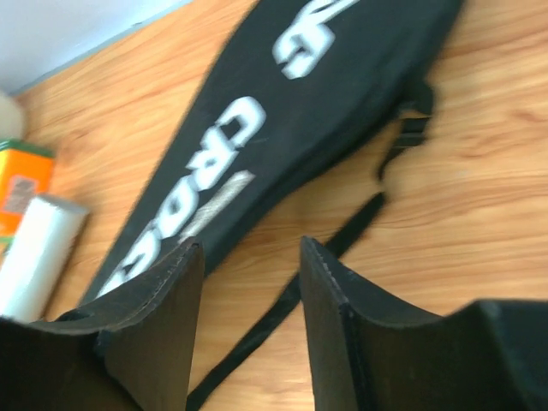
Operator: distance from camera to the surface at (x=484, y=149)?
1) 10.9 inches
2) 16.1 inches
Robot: 1
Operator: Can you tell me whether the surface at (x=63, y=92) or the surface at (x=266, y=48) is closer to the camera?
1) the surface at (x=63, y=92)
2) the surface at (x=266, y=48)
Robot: 2
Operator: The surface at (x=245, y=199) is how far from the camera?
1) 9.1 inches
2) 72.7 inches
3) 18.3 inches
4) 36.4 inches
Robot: 1
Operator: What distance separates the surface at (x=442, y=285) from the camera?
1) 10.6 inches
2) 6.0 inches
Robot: 1
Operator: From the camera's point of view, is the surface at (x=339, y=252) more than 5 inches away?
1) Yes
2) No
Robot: 1
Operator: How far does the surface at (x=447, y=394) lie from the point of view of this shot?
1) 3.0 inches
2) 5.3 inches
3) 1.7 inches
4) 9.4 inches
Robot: 3
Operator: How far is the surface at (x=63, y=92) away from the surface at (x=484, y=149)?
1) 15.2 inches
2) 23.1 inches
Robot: 2
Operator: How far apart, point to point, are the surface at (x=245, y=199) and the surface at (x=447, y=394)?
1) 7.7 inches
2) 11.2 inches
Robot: 1
